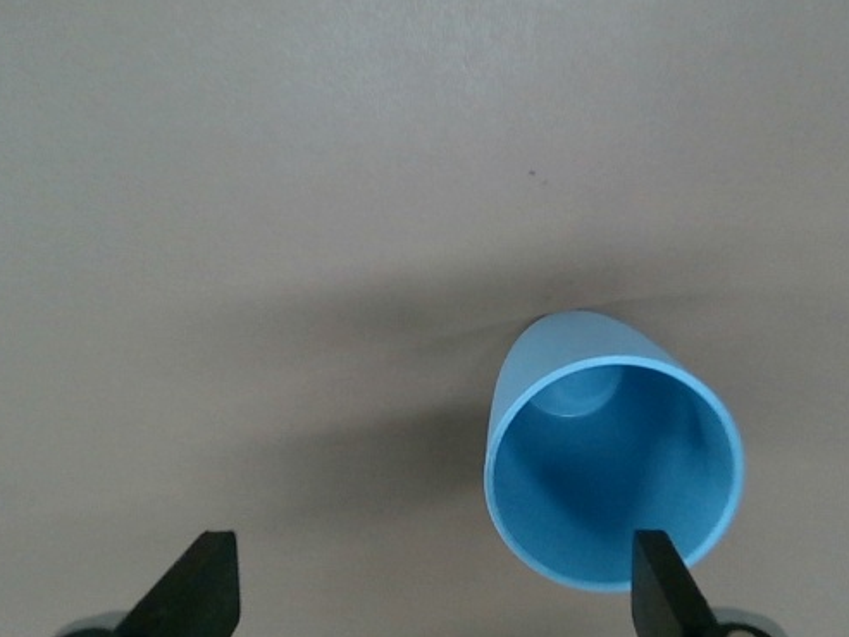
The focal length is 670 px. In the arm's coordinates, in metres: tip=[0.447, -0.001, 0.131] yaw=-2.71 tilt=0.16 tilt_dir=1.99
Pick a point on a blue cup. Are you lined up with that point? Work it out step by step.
Blue cup: at (613, 445)
Where the gripper would land: (455, 361)
Error right in the image ≈ 0.066 m
Error up in the image ≈ -0.031 m
Image right, in the arm's axes = (cos(yaw), sin(yaw)) = (cos(-2.71), sin(-2.71)) = (-0.908, -0.418)
Image up, in the arm's axes = (-sin(yaw), cos(yaw)) = (0.418, -0.908)
Move = error right · image right + error up · image up = 0.066 · (-0.908, -0.418) + (-0.031) · (0.418, -0.908) = (-0.073, 0.001) m
Target = tip + move = (0.447, -0.001) + (-0.073, 0.001) = (0.374, 0.000) m
Length of the move = √((-0.073)² + 0.001²) = 0.073 m
Lined up (within 0.02 m)? 0.073 ≥ 0.02, so no
